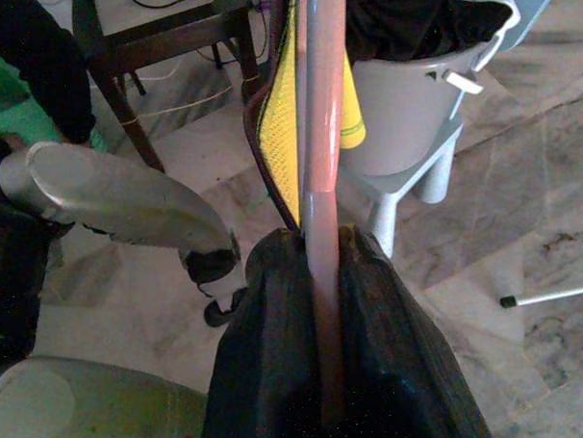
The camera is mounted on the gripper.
Question: Let me check the distance from the spot at pixel (144, 170) to the spot at pixel (77, 272). (Unit: millimetres)
Answer: Roughly 744 mm

Question: What distance separates the spot at pixel (144, 170) from the camera, in millimetres?
Answer: Roughly 477 mm

Question: What's the distance between the spot at pixel (208, 34) and the spot at pixel (580, 285), in millimetres?
Answer: Roughly 1017 mm

